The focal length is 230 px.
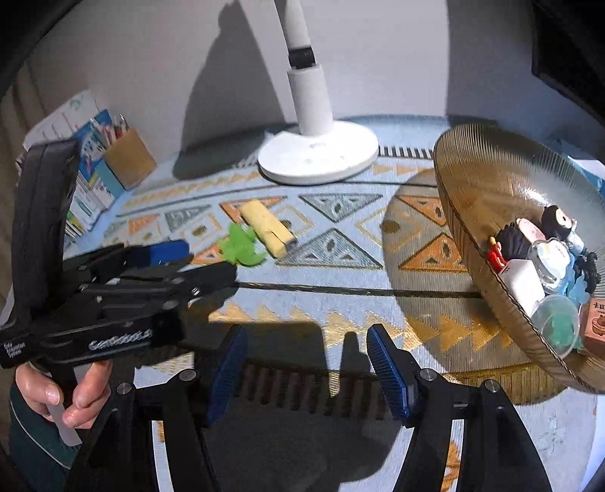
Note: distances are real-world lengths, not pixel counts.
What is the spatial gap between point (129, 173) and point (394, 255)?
53.0 cm

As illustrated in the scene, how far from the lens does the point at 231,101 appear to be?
314 millimetres

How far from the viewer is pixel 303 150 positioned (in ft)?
0.868

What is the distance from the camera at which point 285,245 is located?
0.190m

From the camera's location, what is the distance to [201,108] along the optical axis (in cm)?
32.3

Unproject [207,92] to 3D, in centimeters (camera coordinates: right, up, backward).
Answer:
(-17.2, 30.8, -29.6)

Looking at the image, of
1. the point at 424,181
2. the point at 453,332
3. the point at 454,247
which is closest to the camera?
the point at 453,332

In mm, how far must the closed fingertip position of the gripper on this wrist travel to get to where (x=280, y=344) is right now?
34

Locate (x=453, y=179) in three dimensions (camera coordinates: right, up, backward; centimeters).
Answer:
(12.8, 7.7, -16.1)

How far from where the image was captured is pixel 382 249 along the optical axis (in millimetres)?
181

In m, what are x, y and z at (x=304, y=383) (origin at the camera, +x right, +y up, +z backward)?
(-0.001, -0.073, -0.136)

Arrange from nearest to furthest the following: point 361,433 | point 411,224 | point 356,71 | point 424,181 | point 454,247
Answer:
point 361,433
point 454,247
point 411,224
point 424,181
point 356,71

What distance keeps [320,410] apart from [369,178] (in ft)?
0.741

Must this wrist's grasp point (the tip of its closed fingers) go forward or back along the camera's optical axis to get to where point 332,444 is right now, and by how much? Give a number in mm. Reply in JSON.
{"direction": "back", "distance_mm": 19}

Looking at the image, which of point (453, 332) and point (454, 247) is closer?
point (453, 332)

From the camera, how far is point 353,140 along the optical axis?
257 millimetres

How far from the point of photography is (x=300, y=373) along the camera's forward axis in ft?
0.459

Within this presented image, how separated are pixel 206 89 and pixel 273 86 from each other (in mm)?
125

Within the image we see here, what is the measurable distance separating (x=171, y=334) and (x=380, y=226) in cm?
17.8

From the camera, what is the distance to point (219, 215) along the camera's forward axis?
25.0cm

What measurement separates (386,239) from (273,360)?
0.130 metres

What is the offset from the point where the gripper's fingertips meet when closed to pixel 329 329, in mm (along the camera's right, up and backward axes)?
(15, -5, -24)

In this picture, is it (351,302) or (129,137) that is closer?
(351,302)

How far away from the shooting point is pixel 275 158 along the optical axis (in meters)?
0.267

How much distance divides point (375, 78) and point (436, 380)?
37.4 centimetres

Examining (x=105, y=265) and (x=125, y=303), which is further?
(x=105, y=265)

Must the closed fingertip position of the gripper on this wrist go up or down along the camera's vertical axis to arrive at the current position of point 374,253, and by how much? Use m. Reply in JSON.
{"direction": "up", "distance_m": 0.049}
